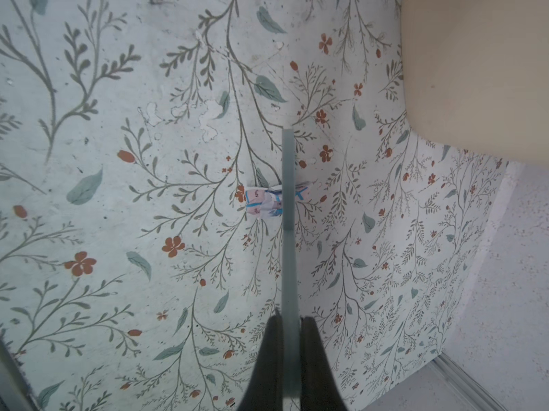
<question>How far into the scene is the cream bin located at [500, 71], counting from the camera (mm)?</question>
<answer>158 mm</answer>
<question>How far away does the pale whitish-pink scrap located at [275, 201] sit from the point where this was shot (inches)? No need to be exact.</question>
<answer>9 in</answer>
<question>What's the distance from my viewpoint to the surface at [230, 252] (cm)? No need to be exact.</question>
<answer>24 cm</answer>
